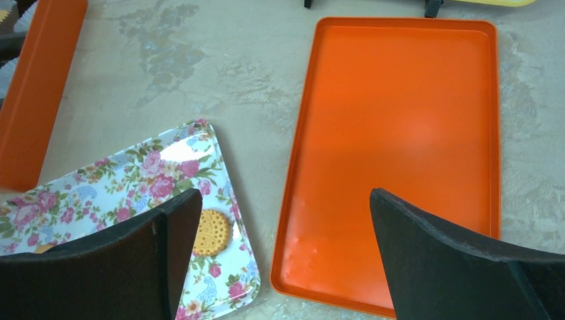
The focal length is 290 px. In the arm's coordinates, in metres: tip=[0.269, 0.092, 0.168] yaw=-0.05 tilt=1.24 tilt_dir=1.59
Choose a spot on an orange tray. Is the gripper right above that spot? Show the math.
Orange tray: pixel (399, 133)
Where the gripper would land: (315, 229)
Gap right in the picture ~ 0.093 m
Gap up in the picture ~ 0.099 m
Picture right, in the arm's axes = (cos(yaw), sin(yaw)) = (cos(-0.05), sin(-0.05)) = (0.999, -0.050)
Picture up, in the arm's axes = (-sin(yaw), cos(yaw)) = (0.050, 0.999)
Move = gap right * picture right + gap up * picture up = 0.093 * (0.999, -0.050) + 0.099 * (0.050, 0.999) = (0.098, 0.094) m
New position = tip + move = (0.269, 0.092) + (0.098, 0.094) = (0.367, 0.186) m
Length of the move = sqrt(0.098**2 + 0.094**2) = 0.136 m
Lined up (within 0.02 m)? 0.136 >= 0.02, so no
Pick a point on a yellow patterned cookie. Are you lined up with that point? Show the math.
Yellow patterned cookie: pixel (212, 235)
Where the gripper would land: (315, 229)
Gap right in the picture ~ -0.105 m
Gap up in the picture ~ -0.005 m
Picture right, in the arm's axes = (cos(yaw), sin(yaw)) = (cos(-0.05), sin(-0.05)) = (0.999, -0.050)
Picture up, in the arm's axes = (-sin(yaw), cos(yaw)) = (0.050, 0.999)
Move = gap right * picture right + gap up * picture up = -0.105 * (0.999, -0.050) + (-0.005) * (0.050, 0.999) = (-0.105, 0.000) m
New position = tip + move = (0.269, 0.092) + (-0.105, 0.000) = (0.164, 0.092) m
Length of the move = sqrt((-0.105)**2 + 0.000**2) = 0.105 m
Lined up (within 0.02 m)? 0.105 >= 0.02, so no
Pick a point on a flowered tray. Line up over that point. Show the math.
Flowered tray: pixel (128, 183)
Where the gripper would land: (315, 229)
Gap right in the picture ~ -0.222 m
Gap up in the picture ~ 0.058 m
Picture right, in the arm's axes = (cos(yaw), sin(yaw)) = (cos(-0.05), sin(-0.05)) = (0.999, -0.050)
Picture up, in the arm's axes = (-sin(yaw), cos(yaw)) = (0.050, 0.999)
Move = gap right * picture right + gap up * picture up = -0.222 * (0.999, -0.050) + 0.058 * (0.050, 0.999) = (-0.219, 0.069) m
New position = tip + move = (0.269, 0.092) + (-0.219, 0.069) = (0.050, 0.161) m
Length of the move = sqrt((-0.219)**2 + 0.069**2) = 0.230 m
Lined up before moving (within 0.02 m)? 0.230 >= 0.02, so no
